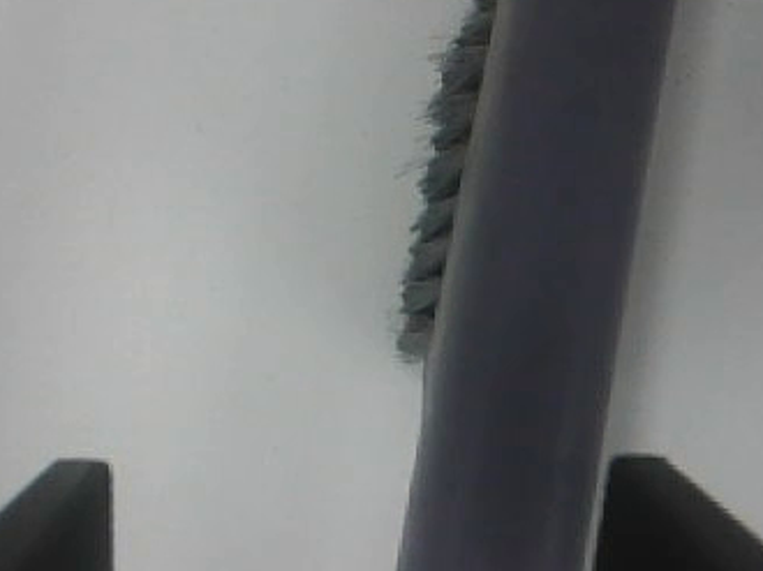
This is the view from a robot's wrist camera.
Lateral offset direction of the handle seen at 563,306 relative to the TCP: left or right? Right for the handle seen at 563,306.
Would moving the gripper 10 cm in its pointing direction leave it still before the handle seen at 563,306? nope
